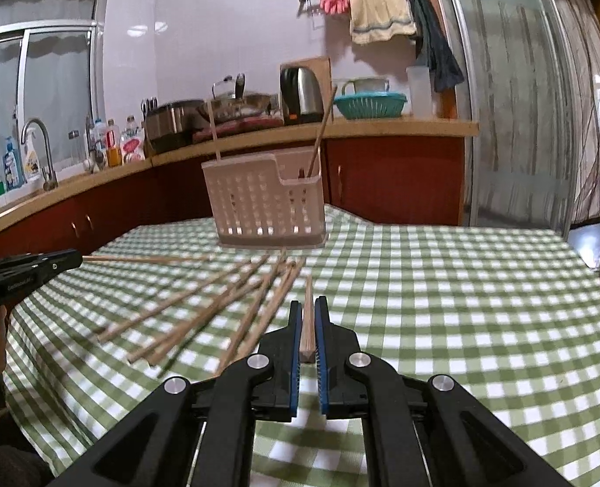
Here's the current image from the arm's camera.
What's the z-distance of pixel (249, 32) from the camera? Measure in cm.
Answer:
108.7
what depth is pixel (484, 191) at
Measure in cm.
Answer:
122.6
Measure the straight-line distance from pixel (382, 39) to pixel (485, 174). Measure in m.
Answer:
0.896
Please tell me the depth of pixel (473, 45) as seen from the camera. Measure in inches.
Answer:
35.7
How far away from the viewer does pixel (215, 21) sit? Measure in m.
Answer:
1.105
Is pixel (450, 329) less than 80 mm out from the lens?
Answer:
No
